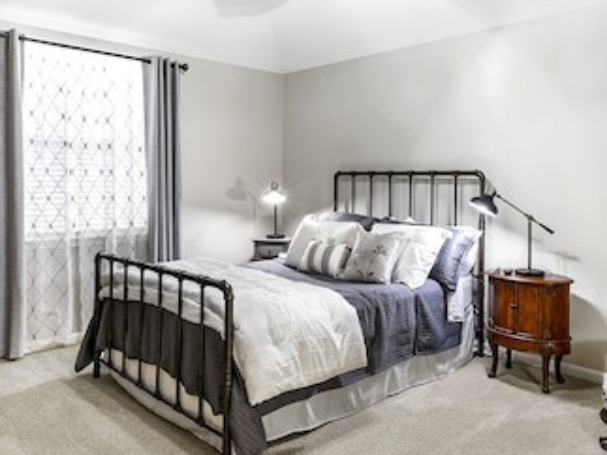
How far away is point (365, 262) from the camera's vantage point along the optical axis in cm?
376

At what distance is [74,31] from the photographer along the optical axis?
180 inches

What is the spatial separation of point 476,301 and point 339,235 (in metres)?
1.20

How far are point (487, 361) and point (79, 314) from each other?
3.30m

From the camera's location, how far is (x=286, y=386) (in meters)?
2.82

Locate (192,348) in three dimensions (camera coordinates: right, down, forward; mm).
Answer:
(-548, 608, 2965)

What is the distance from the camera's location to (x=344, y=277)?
384 centimetres

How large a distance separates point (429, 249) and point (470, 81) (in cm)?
149

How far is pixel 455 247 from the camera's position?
386 centimetres

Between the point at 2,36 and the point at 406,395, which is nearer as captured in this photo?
the point at 406,395

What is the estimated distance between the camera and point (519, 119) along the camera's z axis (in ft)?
13.0

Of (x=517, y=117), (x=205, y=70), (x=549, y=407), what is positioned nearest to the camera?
(x=549, y=407)

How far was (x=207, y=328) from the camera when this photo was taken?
2842 mm

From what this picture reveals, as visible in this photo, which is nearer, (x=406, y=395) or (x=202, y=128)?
(x=406, y=395)

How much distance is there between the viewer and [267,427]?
2.89 m

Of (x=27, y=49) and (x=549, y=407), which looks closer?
(x=549, y=407)

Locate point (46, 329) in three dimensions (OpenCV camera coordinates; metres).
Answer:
(-1.99, 0.78, 4.68)

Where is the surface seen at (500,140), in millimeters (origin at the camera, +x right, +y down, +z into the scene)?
(1543, -681, 4086)

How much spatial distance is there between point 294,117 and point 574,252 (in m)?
3.28

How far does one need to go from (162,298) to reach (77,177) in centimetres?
200

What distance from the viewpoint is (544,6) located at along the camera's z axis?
367 cm

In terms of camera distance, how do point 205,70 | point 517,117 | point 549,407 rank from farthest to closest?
1. point 205,70
2. point 517,117
3. point 549,407

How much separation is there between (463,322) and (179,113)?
3099mm
